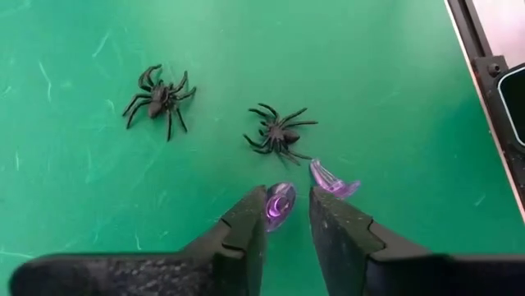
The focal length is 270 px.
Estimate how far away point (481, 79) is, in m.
0.159
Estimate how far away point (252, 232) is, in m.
0.067
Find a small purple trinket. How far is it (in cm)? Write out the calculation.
Position in the image: (279, 205)
Edge pixels: (280, 182), (280, 224)
Size in the image = 224 - 182 = 42 px
Real size: about 1.8 cm
Depth = focal length * real size / size in the image = 270 * 1.8 / 42 = 11.6 cm
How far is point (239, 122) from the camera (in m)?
0.124
